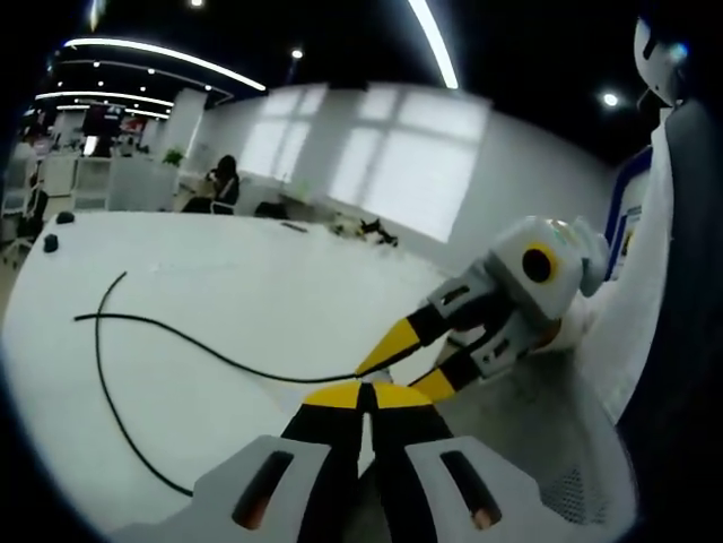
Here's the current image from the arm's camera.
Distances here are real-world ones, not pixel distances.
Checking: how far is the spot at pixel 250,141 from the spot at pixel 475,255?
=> About 4.02 m, straight-line.
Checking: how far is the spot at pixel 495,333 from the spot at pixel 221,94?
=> About 6.12 m, straight-line.
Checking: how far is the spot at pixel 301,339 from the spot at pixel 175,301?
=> About 0.27 m, straight-line.
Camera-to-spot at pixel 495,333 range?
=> Its depth is about 0.15 m.
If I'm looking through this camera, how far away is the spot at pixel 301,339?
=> About 0.44 m.
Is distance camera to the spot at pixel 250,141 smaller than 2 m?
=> No
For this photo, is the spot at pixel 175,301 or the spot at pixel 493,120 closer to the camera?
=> That would be the spot at pixel 175,301.
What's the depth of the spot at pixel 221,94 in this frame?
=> Somewhere near 3.46 m.
